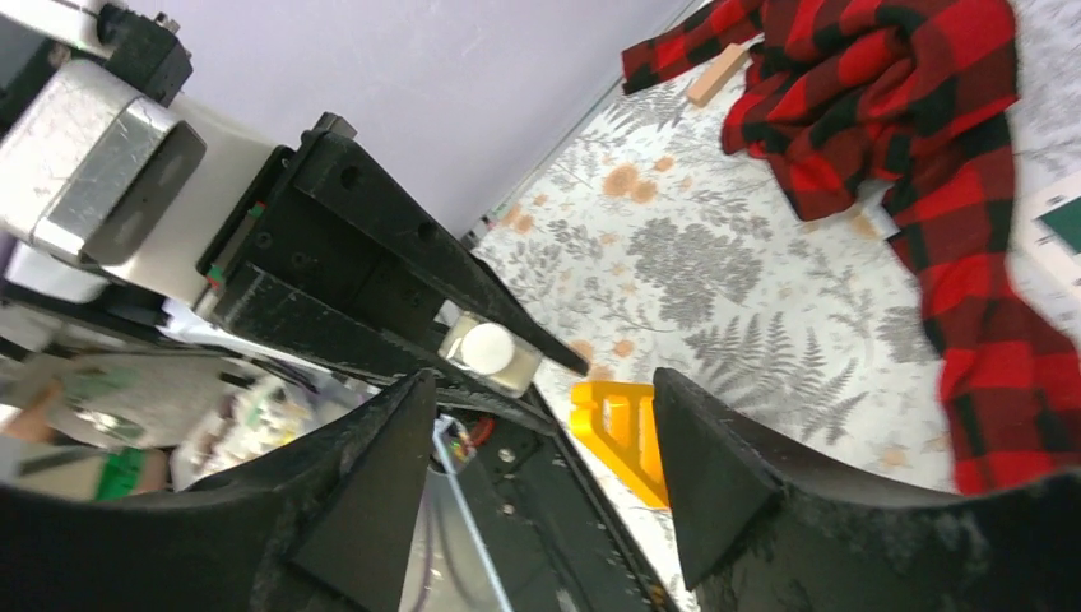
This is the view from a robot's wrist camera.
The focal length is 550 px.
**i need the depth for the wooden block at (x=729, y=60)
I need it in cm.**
61.1cm

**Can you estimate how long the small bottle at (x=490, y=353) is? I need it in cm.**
3.5cm

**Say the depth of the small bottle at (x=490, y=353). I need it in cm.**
19.7cm

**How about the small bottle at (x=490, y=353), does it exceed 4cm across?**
nope

